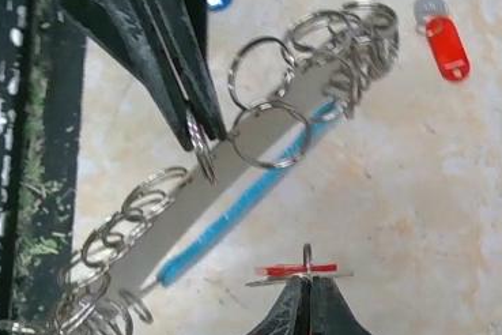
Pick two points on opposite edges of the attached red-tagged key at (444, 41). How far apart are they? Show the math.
True size ≈ 4.8 cm
Edges: (435, 17), (460, 81)
Size in pixels = √((460 - 435)² + (81 - 17)²) = 69 px
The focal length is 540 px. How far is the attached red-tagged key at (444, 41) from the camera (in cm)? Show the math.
Distance = focal length × true size / size in pixels = 540 × 4.8 / 69 = 37.6 cm
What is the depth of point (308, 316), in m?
0.12
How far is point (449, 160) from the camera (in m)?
0.36
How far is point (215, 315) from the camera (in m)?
0.33
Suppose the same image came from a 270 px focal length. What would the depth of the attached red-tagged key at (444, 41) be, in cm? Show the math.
Distance = focal length × true size / size in pixels = 270 × 4.8 / 69 = 18.8 cm
